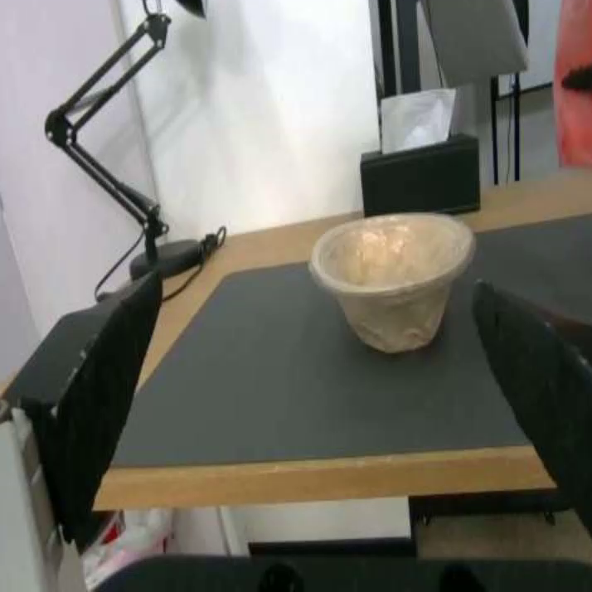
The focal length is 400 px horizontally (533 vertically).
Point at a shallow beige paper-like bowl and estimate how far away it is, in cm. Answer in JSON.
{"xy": [389, 267], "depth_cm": 44.8}
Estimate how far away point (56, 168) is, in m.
0.949
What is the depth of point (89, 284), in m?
1.006
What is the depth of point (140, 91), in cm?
90.6
